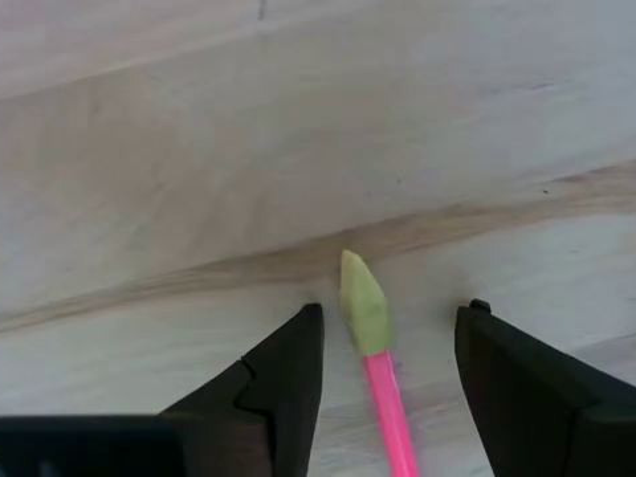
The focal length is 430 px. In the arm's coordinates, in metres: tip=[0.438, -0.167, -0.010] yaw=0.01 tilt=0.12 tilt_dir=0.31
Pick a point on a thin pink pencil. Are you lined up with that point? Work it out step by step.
Thin pink pencil: pixel (384, 398)
Going straight down, the gripper lands at: (385, 317)
Error right in the image ≈ -0.001 m
Error up in the image ≈ -0.020 m
Image right, in the arm's axes = (cos(yaw), sin(yaw)) = (cos(0.01), sin(0.01)) = (1.000, 0.010)
Image up, in the arm's axes = (-sin(yaw), cos(yaw)) = (-0.010, 1.000)
Move = error right * image right + error up * image up = -0.001 * (1.000, 0.010) + (-0.020) * (-0.010, 1.000) = (-0.001, -0.020) m
Goal = tip + move = (0.438, -0.167) + (-0.001, -0.020) = (0.437, -0.187) m
Distance to move = sqrt((-0.001)^2 + (-0.020)^2) = 0.02002 m
Lined up (within 0.02 m)? 0.02002 >= 0.02, so no
